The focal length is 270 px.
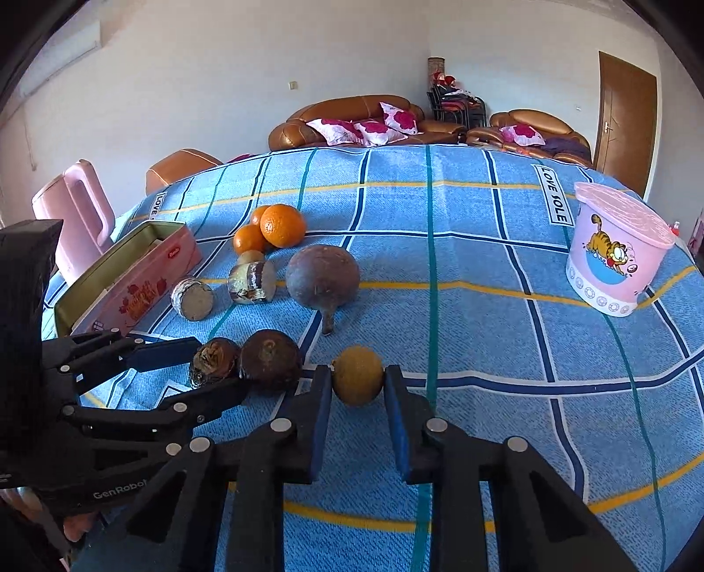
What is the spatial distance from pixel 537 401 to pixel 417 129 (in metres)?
3.241

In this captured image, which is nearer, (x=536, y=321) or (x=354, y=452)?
(x=354, y=452)

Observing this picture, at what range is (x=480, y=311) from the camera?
0.169 meters

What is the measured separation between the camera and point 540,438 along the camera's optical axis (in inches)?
4.01

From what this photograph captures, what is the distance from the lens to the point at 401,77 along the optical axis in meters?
2.629

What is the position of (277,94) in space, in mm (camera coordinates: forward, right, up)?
(1921, -734, 1985)

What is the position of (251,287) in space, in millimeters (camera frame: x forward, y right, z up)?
(186, -76, 12)

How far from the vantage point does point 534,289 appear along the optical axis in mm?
180

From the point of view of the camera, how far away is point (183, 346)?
15.4cm

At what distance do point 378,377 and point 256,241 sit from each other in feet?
0.630

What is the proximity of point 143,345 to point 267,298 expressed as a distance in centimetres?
9.9

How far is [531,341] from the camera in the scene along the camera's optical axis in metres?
0.147

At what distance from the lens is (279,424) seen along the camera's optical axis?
7.5 cm

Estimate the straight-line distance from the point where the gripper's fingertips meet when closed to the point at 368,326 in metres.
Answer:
0.051

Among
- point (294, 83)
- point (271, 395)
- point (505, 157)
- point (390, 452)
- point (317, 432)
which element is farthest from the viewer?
point (294, 83)

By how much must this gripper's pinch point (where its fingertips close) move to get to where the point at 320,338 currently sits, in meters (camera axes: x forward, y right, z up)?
(0.045, -0.024, 0.014)

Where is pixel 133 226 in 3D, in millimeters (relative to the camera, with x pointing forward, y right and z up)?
(379, -431, 150)

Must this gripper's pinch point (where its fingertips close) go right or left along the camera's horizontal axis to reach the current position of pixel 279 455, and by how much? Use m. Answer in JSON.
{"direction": "left", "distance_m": 0.023}

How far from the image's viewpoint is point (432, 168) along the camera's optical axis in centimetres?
28.1

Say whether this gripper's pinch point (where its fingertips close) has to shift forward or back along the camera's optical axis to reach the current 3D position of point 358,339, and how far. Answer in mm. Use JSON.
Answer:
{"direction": "forward", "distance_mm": 38}

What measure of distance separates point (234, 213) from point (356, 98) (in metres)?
2.863

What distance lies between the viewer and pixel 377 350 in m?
0.158

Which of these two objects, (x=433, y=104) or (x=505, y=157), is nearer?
(x=505, y=157)

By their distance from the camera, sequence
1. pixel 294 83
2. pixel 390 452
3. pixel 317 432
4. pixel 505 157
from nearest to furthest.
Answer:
pixel 317 432 < pixel 390 452 < pixel 505 157 < pixel 294 83

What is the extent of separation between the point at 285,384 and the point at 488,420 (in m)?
0.109

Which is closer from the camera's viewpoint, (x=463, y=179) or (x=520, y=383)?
(x=520, y=383)

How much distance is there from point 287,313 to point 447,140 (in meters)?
3.094
